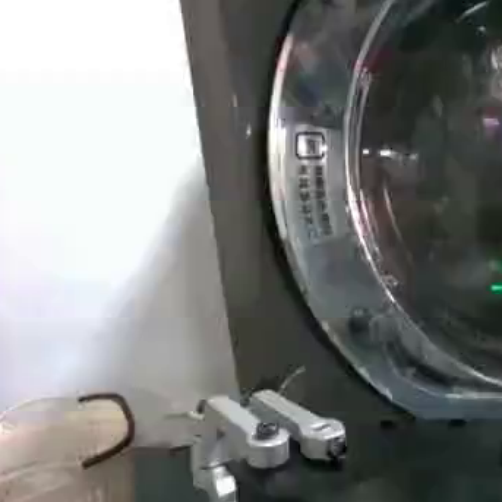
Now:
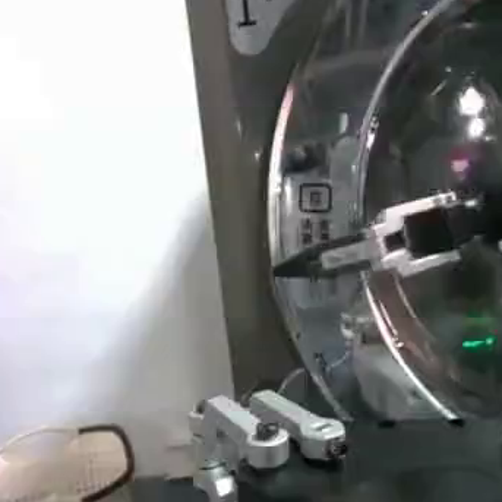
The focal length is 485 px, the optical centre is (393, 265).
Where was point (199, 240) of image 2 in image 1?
[198, 210]
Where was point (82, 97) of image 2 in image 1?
[72, 60]
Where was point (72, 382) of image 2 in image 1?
[70, 352]
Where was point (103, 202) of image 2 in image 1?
[97, 170]
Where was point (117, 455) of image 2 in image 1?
[117, 422]
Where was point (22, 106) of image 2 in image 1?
[10, 69]
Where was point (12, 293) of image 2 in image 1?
[7, 263]
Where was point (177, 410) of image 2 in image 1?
[179, 378]
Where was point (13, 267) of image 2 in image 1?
[7, 236]
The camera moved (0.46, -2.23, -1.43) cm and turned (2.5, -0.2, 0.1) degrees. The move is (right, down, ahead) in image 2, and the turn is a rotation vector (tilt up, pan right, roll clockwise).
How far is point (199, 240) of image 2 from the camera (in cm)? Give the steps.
Match in image 1: (198, 210)
Lens distortion: small
With the camera's turn undone = (198, 210) rotated by (-2.5, 0.2, -0.1) degrees = (201, 232)
Shift in y = 232 - 240 = -8 px, too small to triangulate
Depth by eye: about 119.7 cm
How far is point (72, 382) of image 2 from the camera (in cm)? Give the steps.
Match in image 1: (70, 352)
Lens distortion: small
With the camera's turn undone = (70, 352) rotated by (-2.5, 0.2, -0.1) degrees = (70, 374)
Shift in y = 374 - 382 = -8 px, too small to triangulate
Depth by eye: about 120.1 cm
